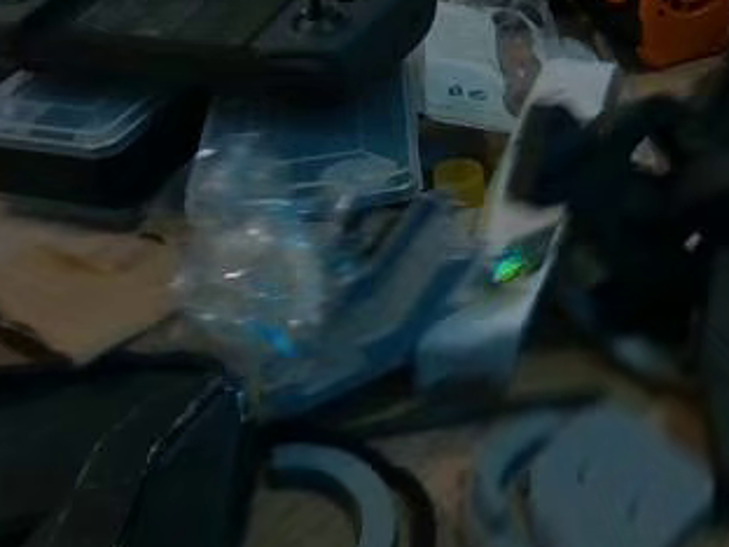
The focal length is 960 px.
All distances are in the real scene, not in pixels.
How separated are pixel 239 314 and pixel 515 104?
0.621 ft

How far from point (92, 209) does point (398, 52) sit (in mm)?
145

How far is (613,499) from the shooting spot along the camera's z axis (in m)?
0.257

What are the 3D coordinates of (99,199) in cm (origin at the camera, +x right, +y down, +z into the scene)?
(-10.8, -3.0, 40.4)

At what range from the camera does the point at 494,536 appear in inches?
10.01

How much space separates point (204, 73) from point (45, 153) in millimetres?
83

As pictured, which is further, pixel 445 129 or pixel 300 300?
pixel 445 129

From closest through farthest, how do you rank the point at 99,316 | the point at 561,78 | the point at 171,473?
the point at 171,473
the point at 99,316
the point at 561,78

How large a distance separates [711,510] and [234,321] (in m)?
0.151

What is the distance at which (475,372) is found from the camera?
28.8cm

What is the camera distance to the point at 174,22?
39.5 centimetres

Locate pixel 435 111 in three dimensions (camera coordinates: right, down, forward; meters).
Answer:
(0.032, -0.072, 0.424)

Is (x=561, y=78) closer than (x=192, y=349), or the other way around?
(x=192, y=349)

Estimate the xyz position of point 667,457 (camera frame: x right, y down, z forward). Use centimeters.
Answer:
(8.7, 5.3, 26.5)

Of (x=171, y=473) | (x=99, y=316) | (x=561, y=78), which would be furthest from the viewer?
(x=561, y=78)

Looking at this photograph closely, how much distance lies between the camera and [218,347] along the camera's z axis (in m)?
0.297

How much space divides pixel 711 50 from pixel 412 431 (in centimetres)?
29.7

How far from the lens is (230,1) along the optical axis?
0.399 metres

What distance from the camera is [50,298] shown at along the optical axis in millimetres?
361

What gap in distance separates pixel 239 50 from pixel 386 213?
0.302ft

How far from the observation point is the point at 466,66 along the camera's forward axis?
44.4 centimetres

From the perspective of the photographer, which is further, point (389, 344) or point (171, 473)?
point (389, 344)

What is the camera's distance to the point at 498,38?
0.465 metres
